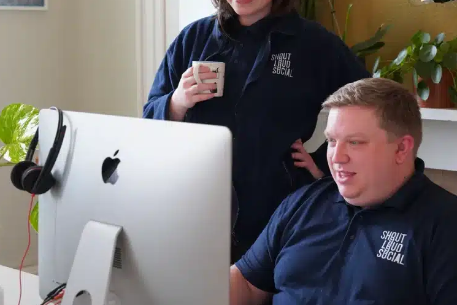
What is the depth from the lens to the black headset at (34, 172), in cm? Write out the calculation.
Edge pixels: (62, 111), (15, 187)
Physical span across the line of sight ~ 15.0 cm
Span in pixels = sqrt((62 - 15)**2 + (187 - 111)**2) = 89 px
Focal length ~ 820 px
Depth = focal length * physical span / span in pixels = 820 * 15.0 / 89 = 138.2 cm
